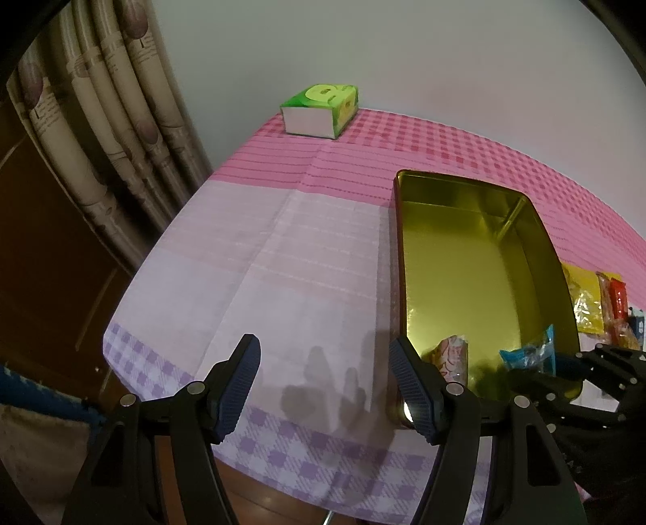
**Which is the far one, the point at <188, 197> or the point at <131, 267>?**
The point at <188, 197>, I'd say.

**How far is the point at <147, 164> from me, looking through this camera?**
Its depth is about 54 centimetres.

**Tell me the distance from the camera to the point at <462, 124>.**
38 centimetres or so.

